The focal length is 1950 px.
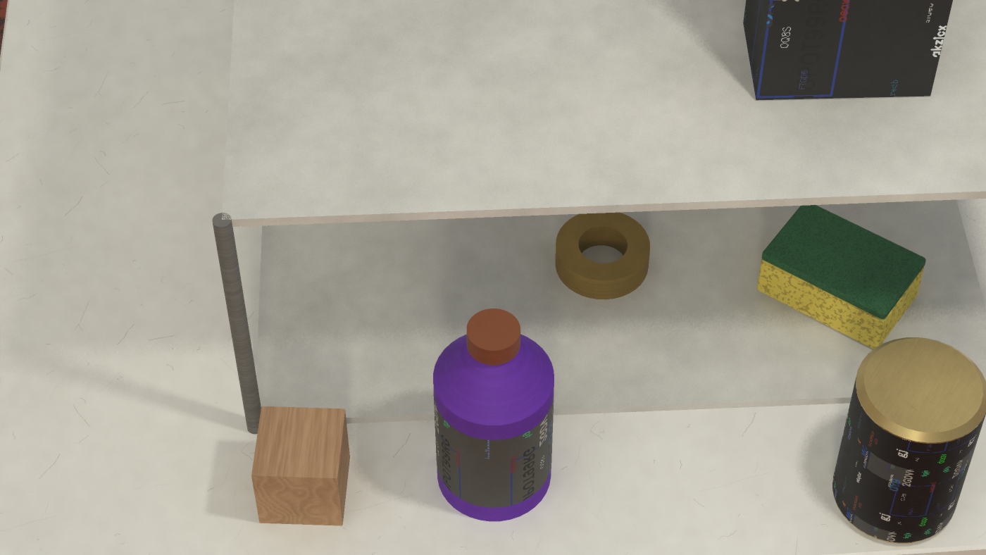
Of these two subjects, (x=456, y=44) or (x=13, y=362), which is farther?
(x=13, y=362)

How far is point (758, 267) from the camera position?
1285 millimetres

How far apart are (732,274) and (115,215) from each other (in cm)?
41.7

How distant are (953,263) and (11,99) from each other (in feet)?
2.191

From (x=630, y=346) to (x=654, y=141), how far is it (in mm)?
186

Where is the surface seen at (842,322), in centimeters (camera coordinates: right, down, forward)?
(22.2, 2.8, 124.0)

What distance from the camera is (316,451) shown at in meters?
1.138

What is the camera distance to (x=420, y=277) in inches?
50.43

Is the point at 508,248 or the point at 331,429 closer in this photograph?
the point at 331,429

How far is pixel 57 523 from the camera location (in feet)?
3.823

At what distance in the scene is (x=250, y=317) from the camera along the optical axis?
4.156ft

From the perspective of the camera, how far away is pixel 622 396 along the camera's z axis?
3.994 feet

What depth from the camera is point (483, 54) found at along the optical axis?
45.18 inches

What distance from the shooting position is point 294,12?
1.172 meters

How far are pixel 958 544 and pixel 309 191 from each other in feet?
1.427

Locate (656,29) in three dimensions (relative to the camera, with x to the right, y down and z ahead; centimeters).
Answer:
(9.7, -14.8, 116.1)

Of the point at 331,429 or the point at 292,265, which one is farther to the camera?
the point at 292,265
